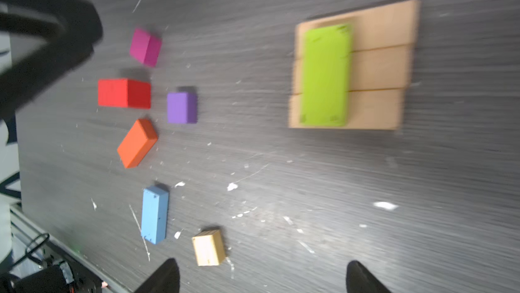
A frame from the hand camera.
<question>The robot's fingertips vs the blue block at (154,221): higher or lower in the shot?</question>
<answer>lower</answer>
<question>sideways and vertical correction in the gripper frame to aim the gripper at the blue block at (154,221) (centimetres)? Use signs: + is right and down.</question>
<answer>-13.0, +9.8</answer>
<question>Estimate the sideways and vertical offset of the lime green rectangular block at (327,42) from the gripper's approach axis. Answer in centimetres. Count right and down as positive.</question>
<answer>+4.4, -8.5</answer>
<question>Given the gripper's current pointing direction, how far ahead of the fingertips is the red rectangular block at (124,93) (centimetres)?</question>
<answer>17.6</answer>
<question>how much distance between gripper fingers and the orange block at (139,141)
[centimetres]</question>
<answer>22.6</answer>
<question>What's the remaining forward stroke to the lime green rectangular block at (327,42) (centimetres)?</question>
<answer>8.9</answer>
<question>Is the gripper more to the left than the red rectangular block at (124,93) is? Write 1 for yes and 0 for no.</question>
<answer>0</answer>
